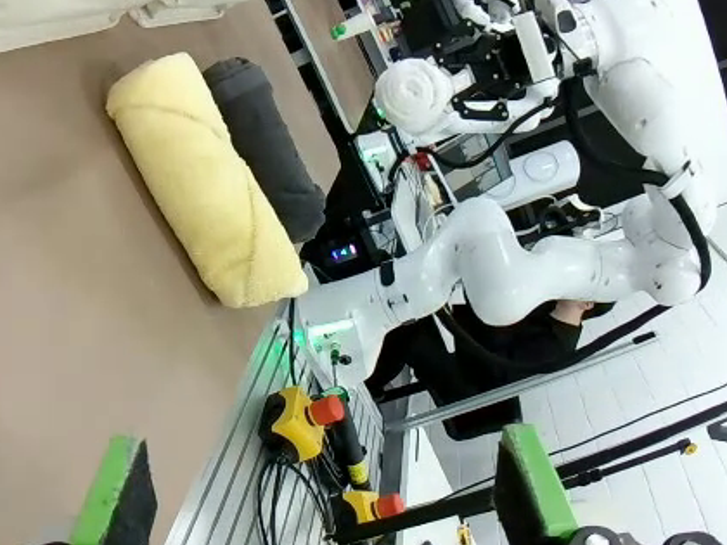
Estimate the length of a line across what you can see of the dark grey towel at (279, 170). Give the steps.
Real size ≈ 20.7 cm
Edges: (226, 60), (311, 236)
Apparent size = √((311 − 226)² + (236 − 60)²) = 195 px
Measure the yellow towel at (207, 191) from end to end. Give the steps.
Real size ≈ 21.0 cm
Edges: (140, 66), (266, 301)
Apparent size = √((266 − 140)² + (301 − 66)²) = 267 px
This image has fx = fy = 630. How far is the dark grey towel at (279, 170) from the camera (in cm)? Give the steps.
Depth = focal length × real size ÷ apparent size = 630 × 20.7 ÷ 195 = 66.9 cm
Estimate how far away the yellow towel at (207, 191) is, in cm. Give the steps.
Depth = focal length × real size ÷ apparent size = 630 × 21.0 ÷ 267 = 49.6 cm
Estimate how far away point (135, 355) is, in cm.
40.0
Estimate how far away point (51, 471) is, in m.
0.294
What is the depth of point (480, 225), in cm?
98.9
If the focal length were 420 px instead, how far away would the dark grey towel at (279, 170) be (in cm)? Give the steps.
Depth = focal length × real size ÷ apparent size = 420 × 20.7 ÷ 195 = 44.6 cm
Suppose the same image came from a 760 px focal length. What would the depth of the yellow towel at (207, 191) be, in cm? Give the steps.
Depth = focal length × real size ÷ apparent size = 760 × 21.0 ÷ 267 = 59.8 cm
